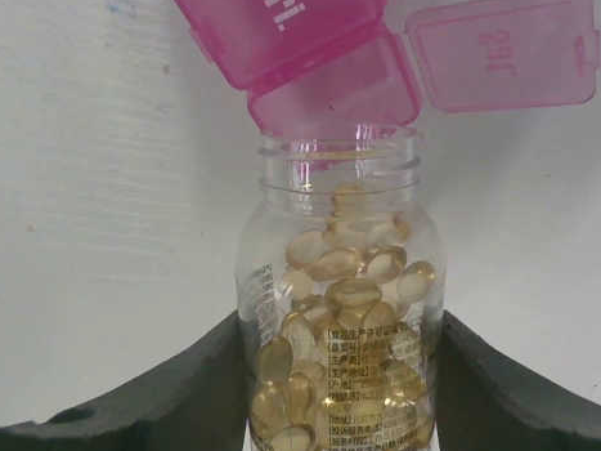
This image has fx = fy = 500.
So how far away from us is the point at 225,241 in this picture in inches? around 7.2 in
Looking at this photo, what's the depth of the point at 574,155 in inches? around 6.7 in
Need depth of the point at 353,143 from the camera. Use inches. around 4.2 in
